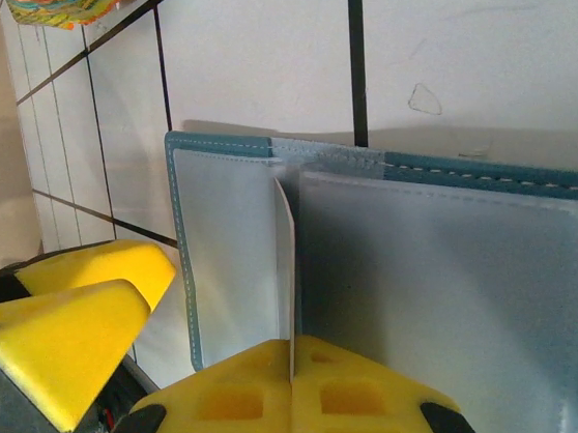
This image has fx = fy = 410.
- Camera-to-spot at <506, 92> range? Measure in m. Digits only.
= 0.068
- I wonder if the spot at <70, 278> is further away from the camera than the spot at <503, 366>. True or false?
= True
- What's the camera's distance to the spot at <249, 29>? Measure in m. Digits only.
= 0.115
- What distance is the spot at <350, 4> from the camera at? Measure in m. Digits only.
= 0.087
